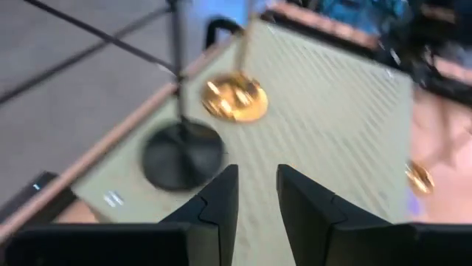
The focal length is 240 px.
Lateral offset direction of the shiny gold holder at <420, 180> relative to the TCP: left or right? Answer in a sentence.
The answer is right.
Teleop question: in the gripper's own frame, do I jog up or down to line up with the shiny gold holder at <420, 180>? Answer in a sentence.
Go down.
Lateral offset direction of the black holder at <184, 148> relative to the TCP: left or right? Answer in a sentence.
The answer is left.
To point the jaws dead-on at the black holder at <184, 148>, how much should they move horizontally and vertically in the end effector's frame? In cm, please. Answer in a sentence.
You'd move 5.8 cm left and 2.9 cm down.
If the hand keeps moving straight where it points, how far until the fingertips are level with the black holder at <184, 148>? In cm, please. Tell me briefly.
Roughly 10.1 cm ahead of the tips.
